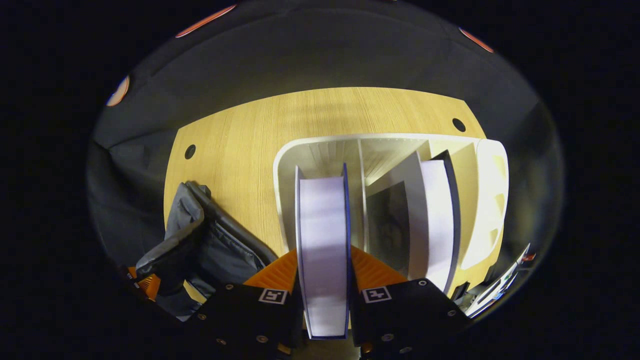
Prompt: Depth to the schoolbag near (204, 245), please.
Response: 30 cm

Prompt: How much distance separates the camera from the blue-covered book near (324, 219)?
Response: 13 cm

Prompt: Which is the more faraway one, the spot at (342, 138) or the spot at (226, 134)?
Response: the spot at (226, 134)

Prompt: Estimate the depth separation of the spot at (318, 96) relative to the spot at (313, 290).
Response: 27 cm

